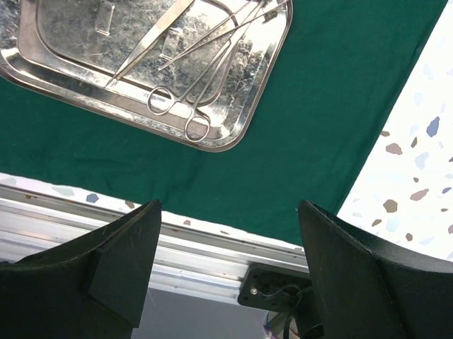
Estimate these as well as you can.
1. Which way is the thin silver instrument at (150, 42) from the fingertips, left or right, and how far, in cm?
7.3 left
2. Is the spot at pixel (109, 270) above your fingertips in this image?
nope
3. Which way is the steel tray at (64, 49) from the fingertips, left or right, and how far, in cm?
15.1 left
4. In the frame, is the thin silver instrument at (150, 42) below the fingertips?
nope
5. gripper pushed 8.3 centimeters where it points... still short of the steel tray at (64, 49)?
yep
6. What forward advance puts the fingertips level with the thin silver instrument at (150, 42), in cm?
16.9
